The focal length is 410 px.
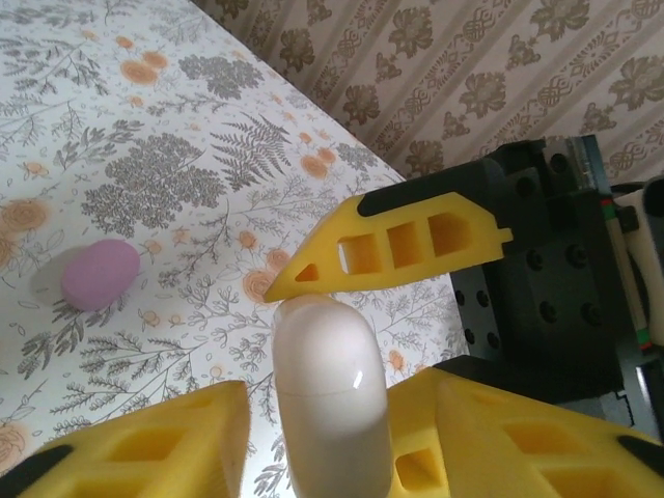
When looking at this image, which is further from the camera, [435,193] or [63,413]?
[63,413]

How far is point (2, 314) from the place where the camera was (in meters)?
0.274

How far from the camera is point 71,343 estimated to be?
0.286 meters

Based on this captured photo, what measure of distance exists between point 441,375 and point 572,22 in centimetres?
56.6

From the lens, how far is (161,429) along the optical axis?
71 mm

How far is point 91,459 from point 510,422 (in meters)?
0.068

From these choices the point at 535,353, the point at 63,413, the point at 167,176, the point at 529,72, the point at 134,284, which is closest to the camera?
the point at 535,353

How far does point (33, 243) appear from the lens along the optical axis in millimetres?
310

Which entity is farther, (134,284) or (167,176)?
(167,176)

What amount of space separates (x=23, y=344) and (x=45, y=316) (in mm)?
23

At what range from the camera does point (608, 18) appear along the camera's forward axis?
494mm

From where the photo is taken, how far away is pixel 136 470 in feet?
0.191

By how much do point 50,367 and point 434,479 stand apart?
0.906 feet

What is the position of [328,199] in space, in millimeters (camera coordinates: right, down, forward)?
(-9, -65, 526)

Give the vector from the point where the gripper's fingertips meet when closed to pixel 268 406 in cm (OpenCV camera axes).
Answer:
(-5.8, 9.5, 24.0)

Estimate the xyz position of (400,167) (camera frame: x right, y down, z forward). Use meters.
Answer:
(0.116, -0.145, 0.715)

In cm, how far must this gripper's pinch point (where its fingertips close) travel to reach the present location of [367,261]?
3.7

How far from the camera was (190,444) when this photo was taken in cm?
6.4

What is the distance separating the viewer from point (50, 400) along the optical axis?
26.1 centimetres

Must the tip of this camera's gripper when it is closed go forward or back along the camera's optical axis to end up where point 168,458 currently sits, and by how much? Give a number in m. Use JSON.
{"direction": "back", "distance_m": 0.033}

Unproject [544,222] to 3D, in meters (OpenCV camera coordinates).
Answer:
(0.057, -0.007, 0.110)

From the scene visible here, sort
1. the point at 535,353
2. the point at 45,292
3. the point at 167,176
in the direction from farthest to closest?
1. the point at 167,176
2. the point at 45,292
3. the point at 535,353

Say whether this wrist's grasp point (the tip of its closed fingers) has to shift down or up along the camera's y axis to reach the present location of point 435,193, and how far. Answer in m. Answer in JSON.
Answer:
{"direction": "up", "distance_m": 0.049}

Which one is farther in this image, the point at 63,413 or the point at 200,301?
the point at 200,301

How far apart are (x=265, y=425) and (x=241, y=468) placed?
0.837 feet

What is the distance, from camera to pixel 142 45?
0.508 meters
